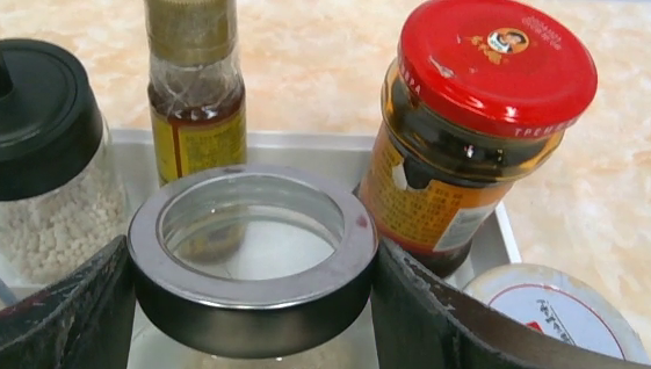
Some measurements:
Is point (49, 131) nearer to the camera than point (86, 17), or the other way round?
point (49, 131)
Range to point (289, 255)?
146 mm
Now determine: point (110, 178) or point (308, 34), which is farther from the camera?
point (308, 34)
